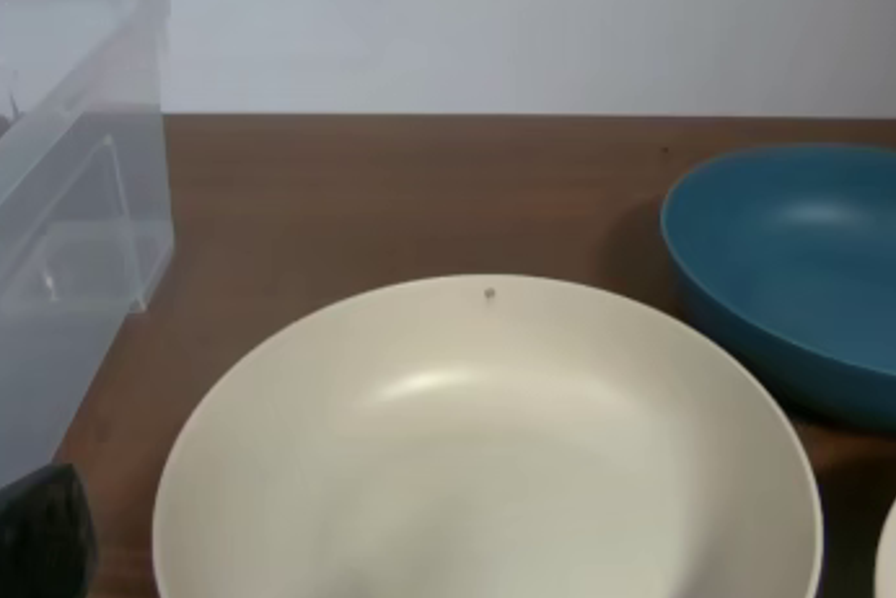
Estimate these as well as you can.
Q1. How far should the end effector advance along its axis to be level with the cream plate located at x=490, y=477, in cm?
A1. 17.7 centimetres

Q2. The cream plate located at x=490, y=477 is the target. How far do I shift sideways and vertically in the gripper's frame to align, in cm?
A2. 0.3 centimetres to the left / 15.9 centimetres down

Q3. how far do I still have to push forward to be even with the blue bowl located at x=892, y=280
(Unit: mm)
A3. 314 millimetres

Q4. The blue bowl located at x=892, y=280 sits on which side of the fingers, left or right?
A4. right

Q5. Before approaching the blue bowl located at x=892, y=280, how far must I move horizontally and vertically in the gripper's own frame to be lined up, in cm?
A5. 20.7 centimetres to the right / 15.0 centimetres down

